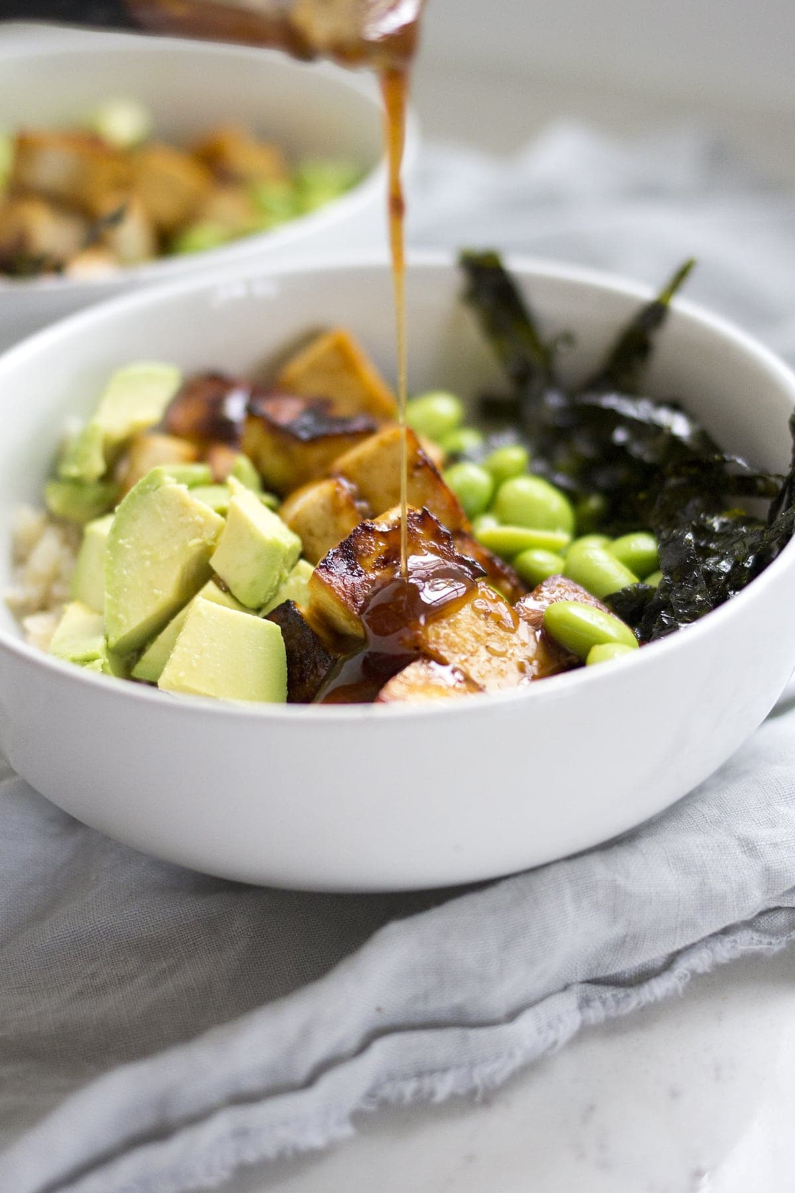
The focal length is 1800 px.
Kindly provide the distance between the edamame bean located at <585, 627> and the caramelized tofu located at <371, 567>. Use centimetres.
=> approximately 4.0 centimetres
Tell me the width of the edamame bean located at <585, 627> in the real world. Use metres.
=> approximately 0.009 metres
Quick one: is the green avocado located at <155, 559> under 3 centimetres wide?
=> yes
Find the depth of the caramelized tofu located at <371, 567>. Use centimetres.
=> approximately 32.2 centimetres
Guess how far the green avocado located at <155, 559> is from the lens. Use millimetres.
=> approximately 329 millimetres
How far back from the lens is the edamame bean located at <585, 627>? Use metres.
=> approximately 0.314 metres
